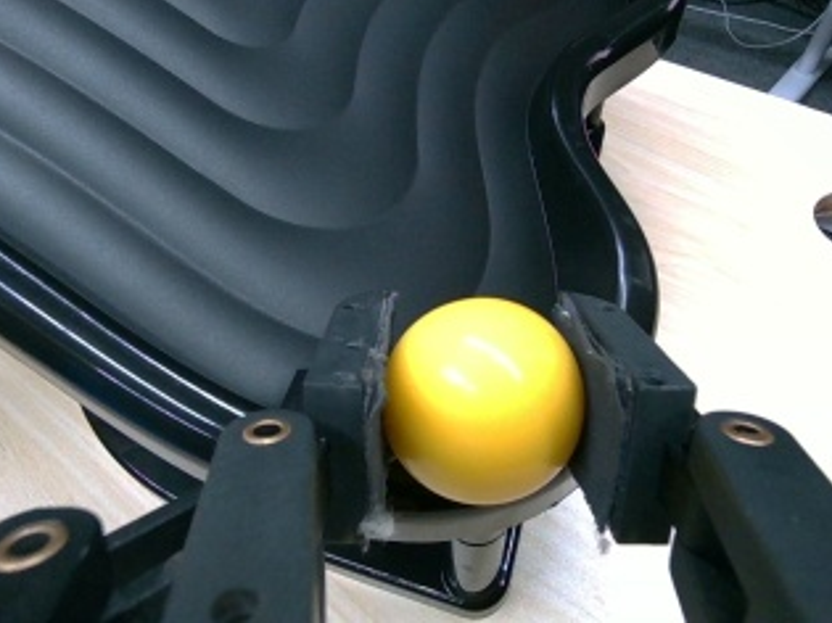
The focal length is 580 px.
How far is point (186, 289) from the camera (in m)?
0.114
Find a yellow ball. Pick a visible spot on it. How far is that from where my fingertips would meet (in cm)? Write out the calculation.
Where the fingertips would meet: pixel (469, 339), depth: about 11.2 cm
Yellow ball: pixel (484, 386), depth: about 8.3 cm
Forward = object depth - fingertip depth = 8.3 - 11.2 = -2.9 cm
Right of the fingertips: about 0.0 cm
Down from the fingertips: about 0.5 cm
Distance = sqrt(forward^2 + right^2 + down^2) = sqrt((-2.9)^2 + 0.0^2 + 0.5^2) = 2.9 cm
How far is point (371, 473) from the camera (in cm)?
7.8
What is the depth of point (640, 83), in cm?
36.9
